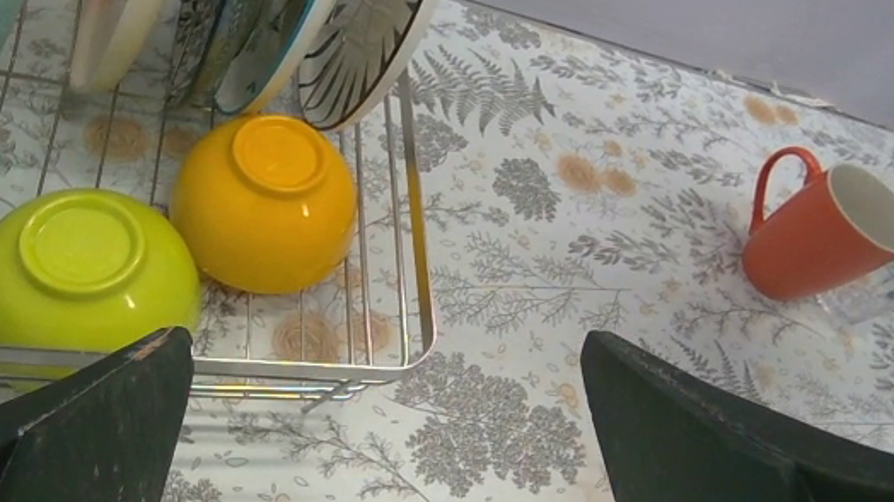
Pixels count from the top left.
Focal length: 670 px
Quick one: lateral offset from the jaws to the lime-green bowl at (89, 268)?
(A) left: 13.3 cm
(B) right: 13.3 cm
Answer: (A) left: 13.3 cm
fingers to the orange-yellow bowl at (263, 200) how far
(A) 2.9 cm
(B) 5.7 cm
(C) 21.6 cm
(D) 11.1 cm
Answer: (C) 21.6 cm
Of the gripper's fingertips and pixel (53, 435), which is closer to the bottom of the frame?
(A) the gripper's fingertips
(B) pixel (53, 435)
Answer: (B) pixel (53, 435)
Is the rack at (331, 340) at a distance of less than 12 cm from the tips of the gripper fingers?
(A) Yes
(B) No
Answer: (B) No
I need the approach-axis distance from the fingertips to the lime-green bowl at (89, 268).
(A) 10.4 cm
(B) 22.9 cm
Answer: (A) 10.4 cm
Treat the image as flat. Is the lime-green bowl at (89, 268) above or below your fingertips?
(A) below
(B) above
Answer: (B) above
